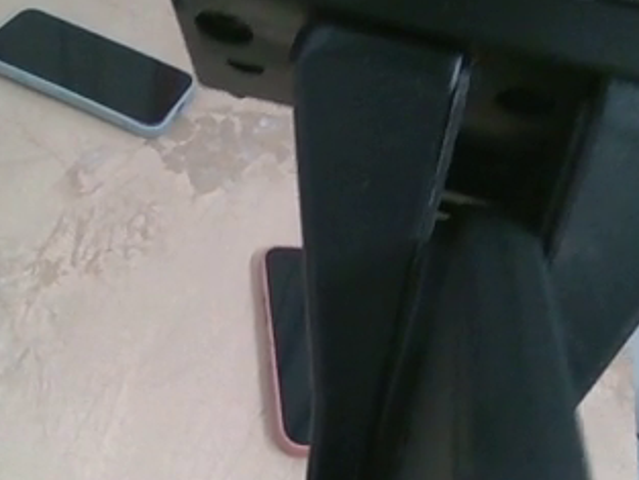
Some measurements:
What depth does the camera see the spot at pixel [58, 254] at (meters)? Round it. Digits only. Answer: 0.50
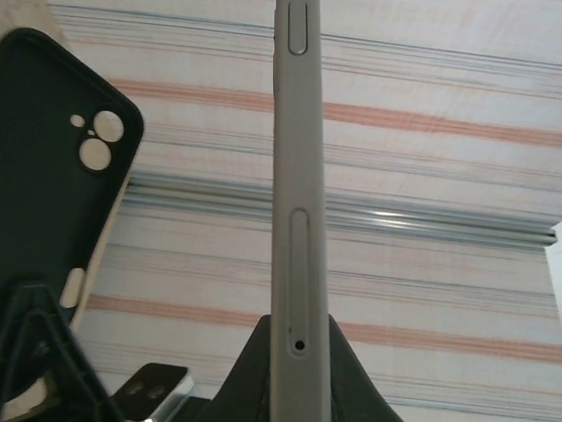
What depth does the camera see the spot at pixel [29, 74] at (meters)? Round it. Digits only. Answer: 0.17
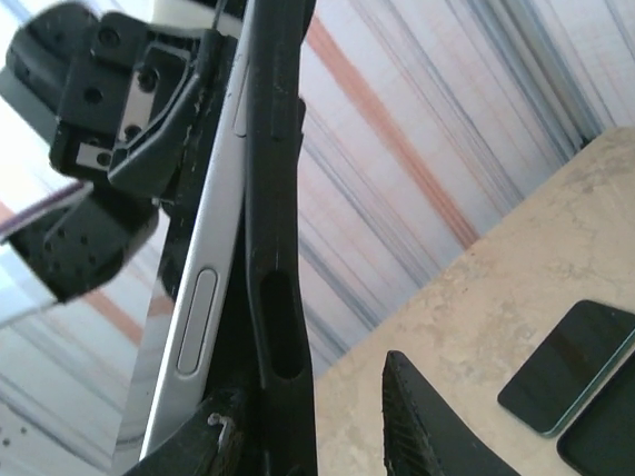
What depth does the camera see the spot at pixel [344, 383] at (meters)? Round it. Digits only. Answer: 0.66
